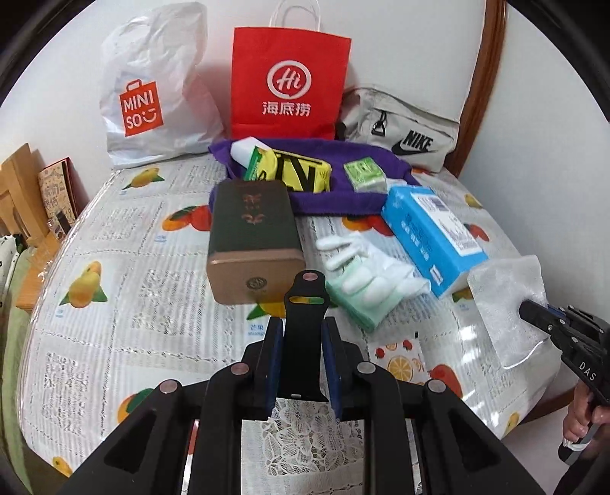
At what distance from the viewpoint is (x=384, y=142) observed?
18.34 inches

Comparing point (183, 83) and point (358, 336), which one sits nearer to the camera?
point (358, 336)

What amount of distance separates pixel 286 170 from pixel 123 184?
0.31m

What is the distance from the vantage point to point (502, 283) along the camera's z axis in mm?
160

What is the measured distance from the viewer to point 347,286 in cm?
23.3

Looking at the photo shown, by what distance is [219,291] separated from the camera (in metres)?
0.20

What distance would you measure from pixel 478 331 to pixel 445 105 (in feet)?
2.32

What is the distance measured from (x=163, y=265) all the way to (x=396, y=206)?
302 mm

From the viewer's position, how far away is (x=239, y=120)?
40.9 cm

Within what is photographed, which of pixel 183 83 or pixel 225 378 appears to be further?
pixel 183 83

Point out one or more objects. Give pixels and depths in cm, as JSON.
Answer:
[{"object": "dark green box", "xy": [254, 236], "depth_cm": 18.9}, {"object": "blue tissue pack", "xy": [431, 232], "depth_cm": 24.5}, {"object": "black strap", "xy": [305, 324], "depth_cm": 12.1}]

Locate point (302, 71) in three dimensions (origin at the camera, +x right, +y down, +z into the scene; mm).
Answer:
(2, -375, 340)

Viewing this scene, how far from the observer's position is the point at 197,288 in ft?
0.72

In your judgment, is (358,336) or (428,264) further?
(428,264)

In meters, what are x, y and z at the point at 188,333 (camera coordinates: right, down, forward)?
(-0.101, 0.062, 0.187)

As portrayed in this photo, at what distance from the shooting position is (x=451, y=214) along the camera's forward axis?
27.9cm

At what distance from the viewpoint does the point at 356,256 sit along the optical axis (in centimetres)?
26.1

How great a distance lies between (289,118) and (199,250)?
13.55 inches
